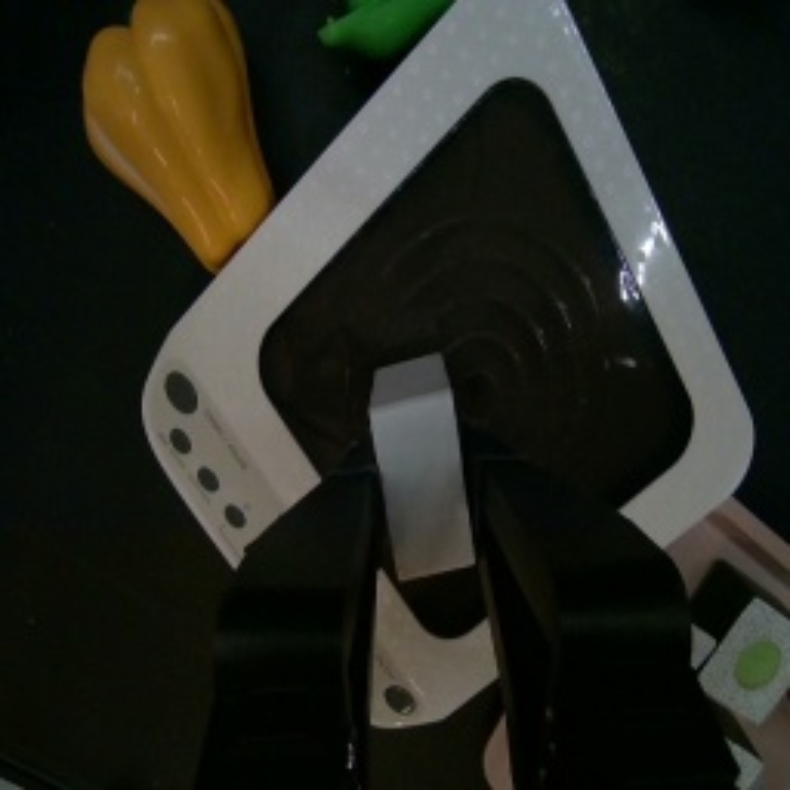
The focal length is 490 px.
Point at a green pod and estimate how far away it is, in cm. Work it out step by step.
Pixel: (374, 29)
Endpoints: (322, 29), (427, 29)
Span in pixels = 427 − 322 = 105 px
True span ≈ 3.6 cm
Distance from the camera = focal length × true span / span in pixels = 490 × 3.6 / 105 = 16.8 cm
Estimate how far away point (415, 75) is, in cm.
16.5
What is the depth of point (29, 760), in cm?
26.5
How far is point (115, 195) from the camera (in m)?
0.19
